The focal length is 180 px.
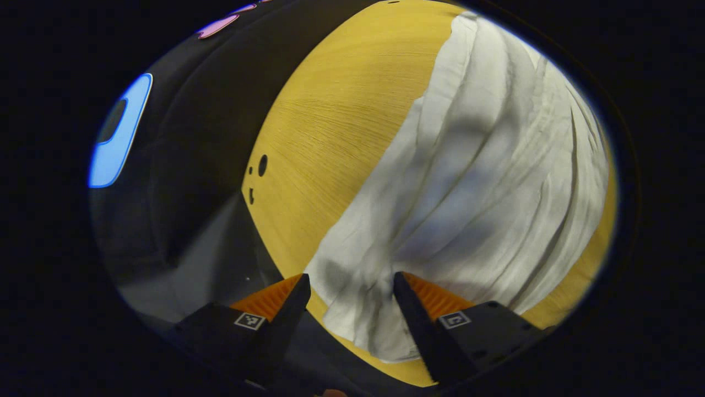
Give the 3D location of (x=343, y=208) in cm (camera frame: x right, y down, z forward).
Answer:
(-0.9, 0.8, 18.0)

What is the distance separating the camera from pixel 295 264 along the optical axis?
0.778 ft

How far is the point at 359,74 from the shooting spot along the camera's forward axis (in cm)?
17.5

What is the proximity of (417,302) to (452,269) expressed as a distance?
0.141 feet

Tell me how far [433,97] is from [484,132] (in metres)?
0.060

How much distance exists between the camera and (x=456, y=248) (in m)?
0.107

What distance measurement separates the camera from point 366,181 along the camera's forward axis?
0.162m

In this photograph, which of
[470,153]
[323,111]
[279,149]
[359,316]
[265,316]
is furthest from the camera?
[279,149]

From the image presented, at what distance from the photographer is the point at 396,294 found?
0.119 meters

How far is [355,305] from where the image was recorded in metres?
0.149

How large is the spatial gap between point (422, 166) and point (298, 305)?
15.0 centimetres

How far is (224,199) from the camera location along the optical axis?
43.3 centimetres

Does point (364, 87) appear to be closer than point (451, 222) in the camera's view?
No

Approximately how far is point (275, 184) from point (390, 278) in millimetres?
249

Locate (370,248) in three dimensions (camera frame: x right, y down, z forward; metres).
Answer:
(0.016, 0.048, 0.151)

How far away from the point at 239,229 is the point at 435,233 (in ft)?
1.805

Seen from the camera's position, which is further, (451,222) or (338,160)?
(338,160)

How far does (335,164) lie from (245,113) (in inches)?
13.09

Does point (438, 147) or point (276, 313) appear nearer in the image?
point (276, 313)

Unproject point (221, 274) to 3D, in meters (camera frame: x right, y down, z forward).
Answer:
(-0.396, 0.251, 0.380)

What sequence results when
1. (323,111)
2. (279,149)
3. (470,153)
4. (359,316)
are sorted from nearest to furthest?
(470,153) → (359,316) → (323,111) → (279,149)

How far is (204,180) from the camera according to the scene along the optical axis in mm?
334

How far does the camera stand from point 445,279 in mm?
108
